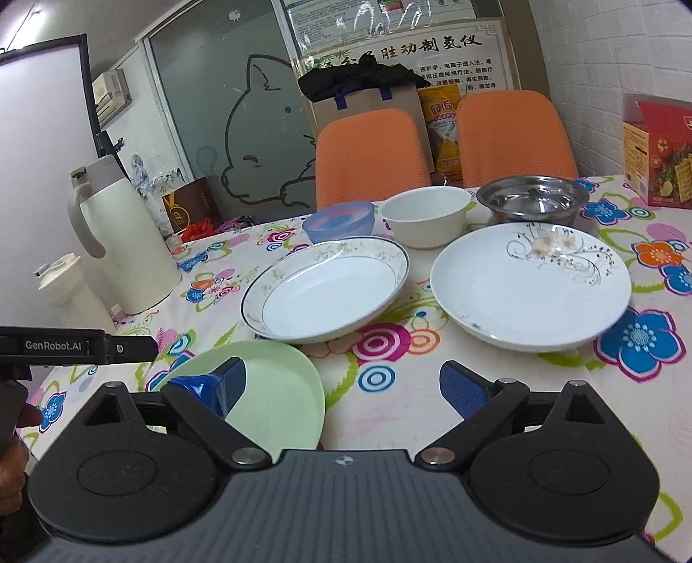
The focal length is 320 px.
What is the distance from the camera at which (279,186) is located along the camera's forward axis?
163.4 centimetres

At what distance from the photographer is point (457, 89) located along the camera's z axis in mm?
1129

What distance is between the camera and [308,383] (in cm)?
23.3

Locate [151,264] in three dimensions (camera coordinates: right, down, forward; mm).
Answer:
(-313, -30, 451)

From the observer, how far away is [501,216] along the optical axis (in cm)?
32.7

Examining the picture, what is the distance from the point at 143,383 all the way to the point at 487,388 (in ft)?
1.128

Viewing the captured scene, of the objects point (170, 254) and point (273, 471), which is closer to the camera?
point (273, 471)

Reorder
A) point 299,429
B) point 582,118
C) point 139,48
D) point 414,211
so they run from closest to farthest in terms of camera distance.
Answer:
point 299,429, point 414,211, point 582,118, point 139,48

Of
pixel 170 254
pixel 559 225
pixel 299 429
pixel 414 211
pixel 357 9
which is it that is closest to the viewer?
pixel 299 429

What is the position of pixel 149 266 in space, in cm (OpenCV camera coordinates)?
(-31.5, -2.7, 44.9)

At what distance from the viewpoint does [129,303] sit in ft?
1.460

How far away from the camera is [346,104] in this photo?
1110mm

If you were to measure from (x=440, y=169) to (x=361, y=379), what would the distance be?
115.1 centimetres

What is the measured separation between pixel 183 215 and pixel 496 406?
71.85 inches

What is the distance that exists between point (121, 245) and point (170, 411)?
17.85 inches

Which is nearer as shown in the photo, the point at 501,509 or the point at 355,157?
the point at 501,509

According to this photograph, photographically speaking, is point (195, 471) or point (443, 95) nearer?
point (195, 471)

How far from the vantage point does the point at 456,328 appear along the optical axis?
9.93 inches

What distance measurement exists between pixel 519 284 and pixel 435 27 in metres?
1.296

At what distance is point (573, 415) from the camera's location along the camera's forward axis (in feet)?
0.235

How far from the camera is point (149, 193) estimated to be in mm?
1846

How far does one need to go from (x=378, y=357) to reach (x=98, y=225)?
0.440 meters

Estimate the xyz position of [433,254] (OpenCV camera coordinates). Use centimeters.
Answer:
(10.0, -3.2, 36.2)
